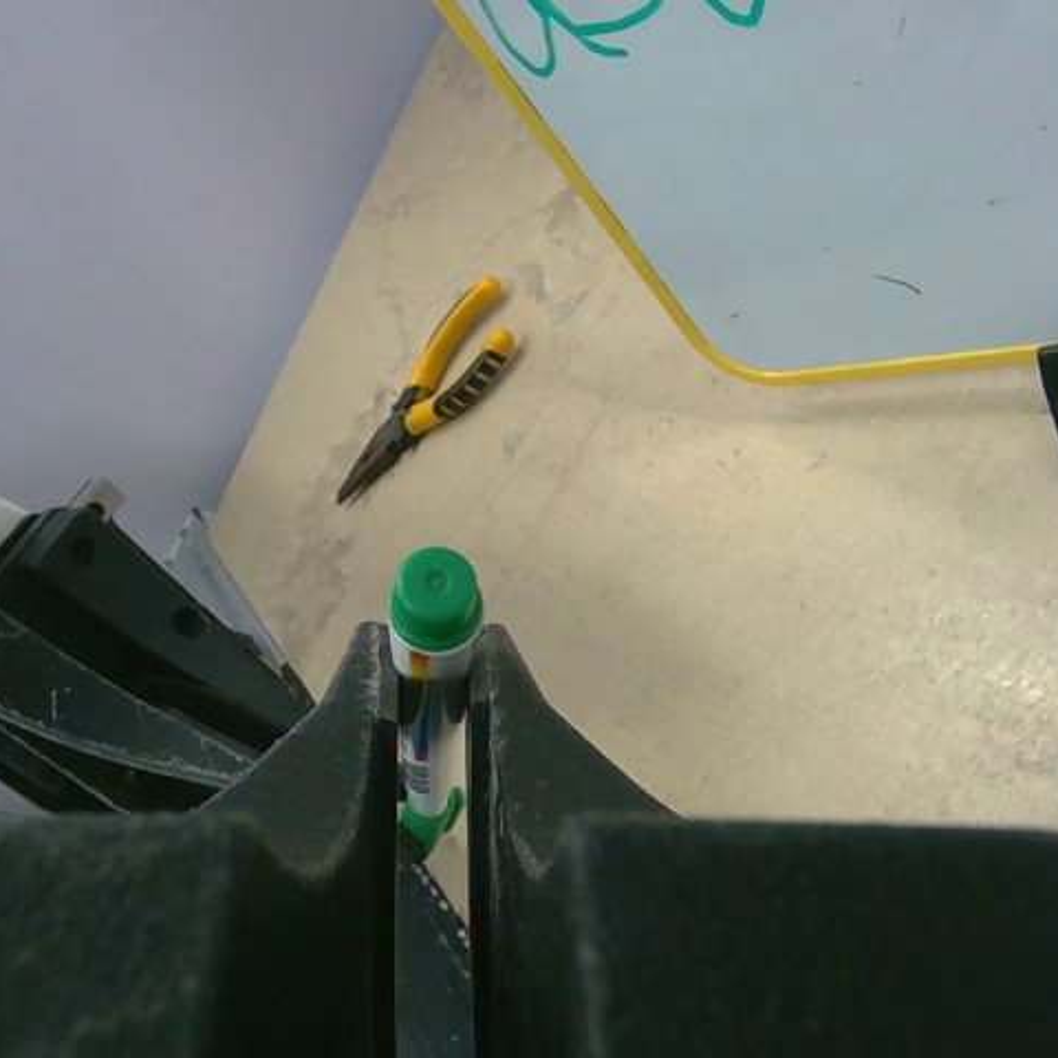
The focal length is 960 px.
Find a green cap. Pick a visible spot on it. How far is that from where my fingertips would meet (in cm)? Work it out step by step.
Where the fingertips would meet: at (435, 711), depth ≈ 14.8 cm
Green cap: at (433, 594), depth ≈ 10.8 cm
Forward = object depth - fingertip depth = 10.8 - 14.8 = -4.0 cm
Right of the fingertips ≈ 0.0 cm
Down from the fingertips ≈ -2.0 cm
Distance = sqrt(forward^2 + right^2 + down^2) = sqrt((-4.0)^2 + 0.0^2 + (-2.0)^2) = 4.5 cm
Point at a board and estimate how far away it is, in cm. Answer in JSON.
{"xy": [907, 186], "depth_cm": 23.0}
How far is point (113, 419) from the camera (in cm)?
73.0
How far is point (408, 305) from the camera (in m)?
0.606
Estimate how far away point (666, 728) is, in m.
0.334
